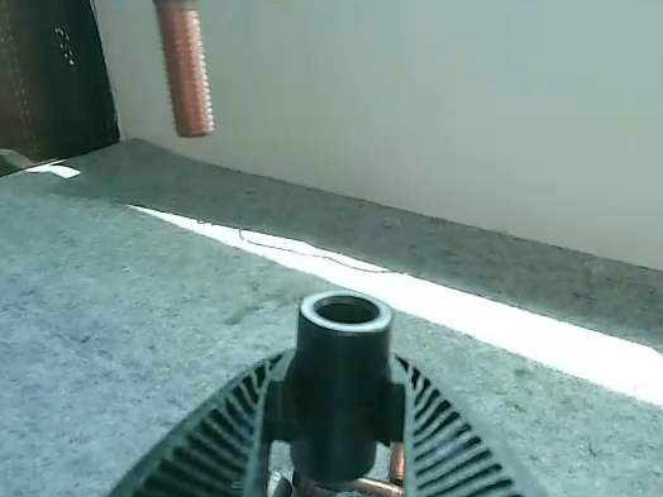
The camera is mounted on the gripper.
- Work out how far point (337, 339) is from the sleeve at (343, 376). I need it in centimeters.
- 0.8 centimeters.
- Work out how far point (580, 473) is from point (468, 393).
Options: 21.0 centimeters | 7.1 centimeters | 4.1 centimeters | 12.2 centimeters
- 7.1 centimeters
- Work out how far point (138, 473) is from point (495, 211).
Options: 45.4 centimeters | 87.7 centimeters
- 45.4 centimeters
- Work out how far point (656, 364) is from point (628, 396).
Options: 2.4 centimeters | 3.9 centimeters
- 3.9 centimeters
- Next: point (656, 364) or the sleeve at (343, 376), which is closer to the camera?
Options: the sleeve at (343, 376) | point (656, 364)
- the sleeve at (343, 376)
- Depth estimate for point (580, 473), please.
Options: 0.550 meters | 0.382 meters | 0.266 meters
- 0.266 meters
